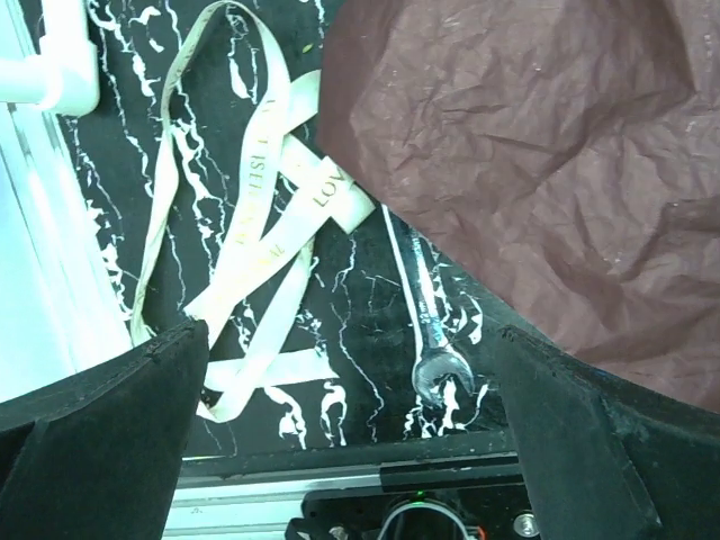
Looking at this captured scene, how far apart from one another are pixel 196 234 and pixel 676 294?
33.2 cm

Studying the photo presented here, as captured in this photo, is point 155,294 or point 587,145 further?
point 155,294

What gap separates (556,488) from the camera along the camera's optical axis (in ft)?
0.341

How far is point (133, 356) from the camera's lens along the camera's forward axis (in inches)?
4.35

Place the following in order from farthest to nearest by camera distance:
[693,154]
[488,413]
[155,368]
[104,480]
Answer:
[488,413]
[693,154]
[155,368]
[104,480]

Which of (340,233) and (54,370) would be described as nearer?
(340,233)

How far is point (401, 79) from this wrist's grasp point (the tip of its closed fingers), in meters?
0.178

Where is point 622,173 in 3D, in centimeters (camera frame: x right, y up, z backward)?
(16.2, 5.9, -30.0)

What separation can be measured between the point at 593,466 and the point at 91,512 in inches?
3.56

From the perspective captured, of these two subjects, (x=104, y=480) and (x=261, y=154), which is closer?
(x=104, y=480)

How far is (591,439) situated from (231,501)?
1.320 ft

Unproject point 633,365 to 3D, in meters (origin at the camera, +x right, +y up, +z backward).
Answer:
(0.180, -0.062, -0.318)

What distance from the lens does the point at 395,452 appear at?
376 mm

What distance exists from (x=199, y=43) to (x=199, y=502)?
37.4 cm

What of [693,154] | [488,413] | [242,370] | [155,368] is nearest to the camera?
[155,368]

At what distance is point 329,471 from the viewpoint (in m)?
0.392

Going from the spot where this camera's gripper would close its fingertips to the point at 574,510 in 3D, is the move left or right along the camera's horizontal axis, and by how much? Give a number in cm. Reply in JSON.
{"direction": "right", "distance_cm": 4.6}

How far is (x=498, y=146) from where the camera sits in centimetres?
28.5

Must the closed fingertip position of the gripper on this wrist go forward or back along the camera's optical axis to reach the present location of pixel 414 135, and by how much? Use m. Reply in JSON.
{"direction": "forward", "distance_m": 0.129}

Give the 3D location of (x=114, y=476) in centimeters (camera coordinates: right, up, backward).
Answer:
(-4.7, -4.0, -9.2)

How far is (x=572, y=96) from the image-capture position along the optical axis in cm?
28.5

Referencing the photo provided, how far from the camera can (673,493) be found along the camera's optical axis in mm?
66

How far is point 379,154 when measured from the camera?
0.919ft

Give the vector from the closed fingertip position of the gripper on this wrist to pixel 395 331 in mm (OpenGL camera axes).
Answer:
(29, -25, -202)

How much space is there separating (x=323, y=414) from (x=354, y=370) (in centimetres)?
4.7

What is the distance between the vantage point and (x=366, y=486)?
389 mm

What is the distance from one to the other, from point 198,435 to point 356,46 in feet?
1.066
